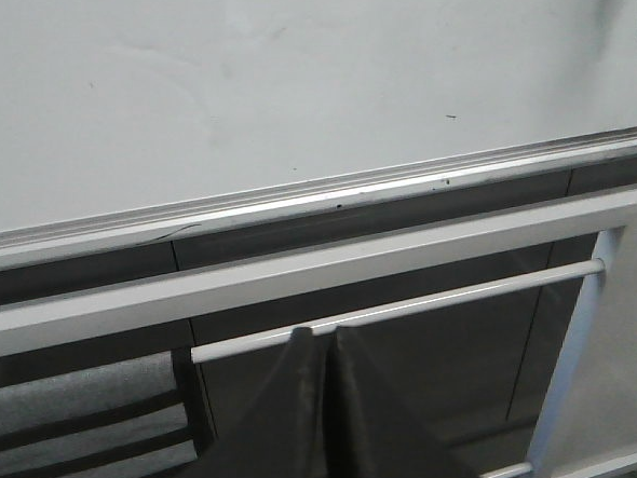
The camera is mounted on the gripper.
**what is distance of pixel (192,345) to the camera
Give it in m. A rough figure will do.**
0.34 meters

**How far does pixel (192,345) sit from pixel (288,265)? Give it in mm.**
86 millimeters

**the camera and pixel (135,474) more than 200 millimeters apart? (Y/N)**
Y

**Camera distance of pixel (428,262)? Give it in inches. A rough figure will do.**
13 inches

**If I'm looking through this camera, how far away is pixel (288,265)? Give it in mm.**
307 millimeters

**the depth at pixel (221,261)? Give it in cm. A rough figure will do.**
30 centimeters

